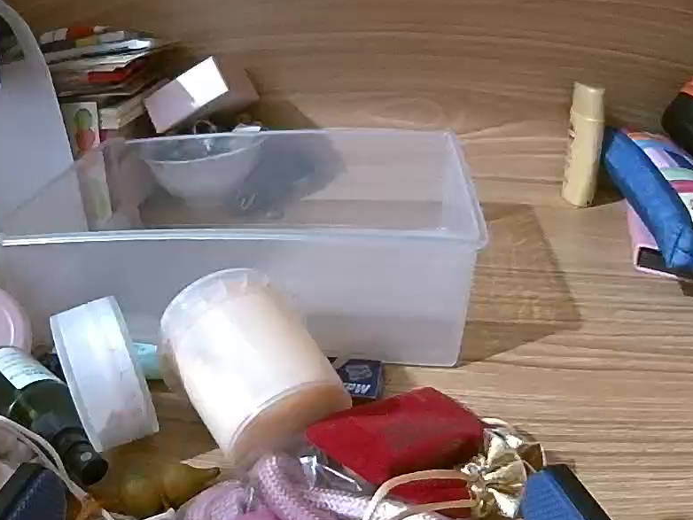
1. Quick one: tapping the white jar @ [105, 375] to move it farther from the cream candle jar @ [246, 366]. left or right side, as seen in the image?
right
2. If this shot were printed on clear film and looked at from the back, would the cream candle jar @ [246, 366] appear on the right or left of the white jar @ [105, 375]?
left
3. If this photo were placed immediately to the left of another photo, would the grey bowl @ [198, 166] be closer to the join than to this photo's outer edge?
no
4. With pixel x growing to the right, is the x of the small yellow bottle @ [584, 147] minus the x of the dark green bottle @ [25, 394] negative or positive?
positive
